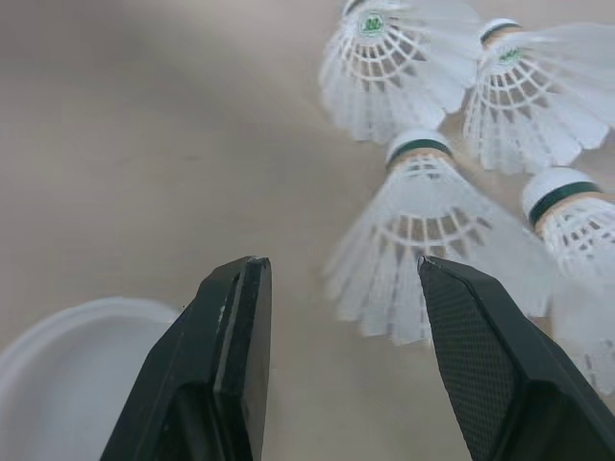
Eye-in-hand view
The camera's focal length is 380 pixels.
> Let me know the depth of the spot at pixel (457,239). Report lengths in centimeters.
15.3
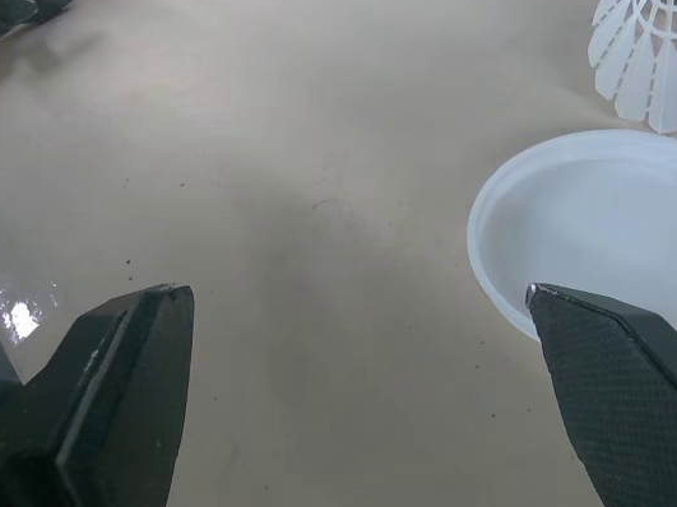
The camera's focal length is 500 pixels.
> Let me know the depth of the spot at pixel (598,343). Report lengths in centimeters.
7.9
